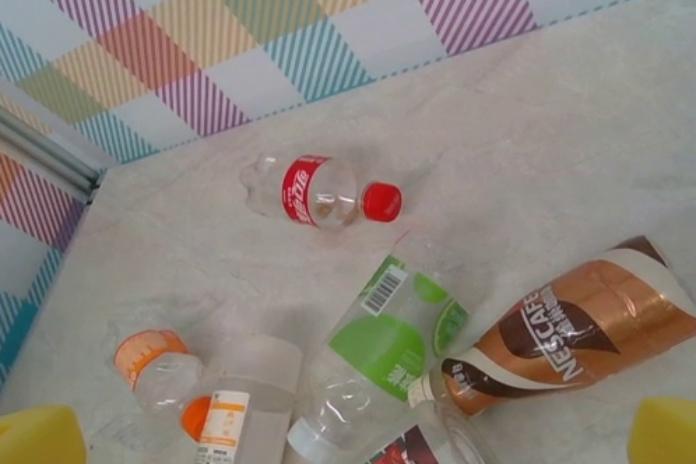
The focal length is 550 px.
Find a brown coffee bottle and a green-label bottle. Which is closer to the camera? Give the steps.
Brown coffee bottle: at (575, 319), depth ~ 27.9 cm
Green-label bottle: at (379, 354), depth ~ 33.6 cm
Compare the depths: 27.9 < 33.6
Closer: brown coffee bottle
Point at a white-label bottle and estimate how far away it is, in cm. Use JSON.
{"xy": [218, 453], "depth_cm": 35.7}
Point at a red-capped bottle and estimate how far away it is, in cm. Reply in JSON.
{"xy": [320, 190], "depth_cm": 44.3}
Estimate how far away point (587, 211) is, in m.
0.370
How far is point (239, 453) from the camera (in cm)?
35.5
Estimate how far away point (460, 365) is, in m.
0.321
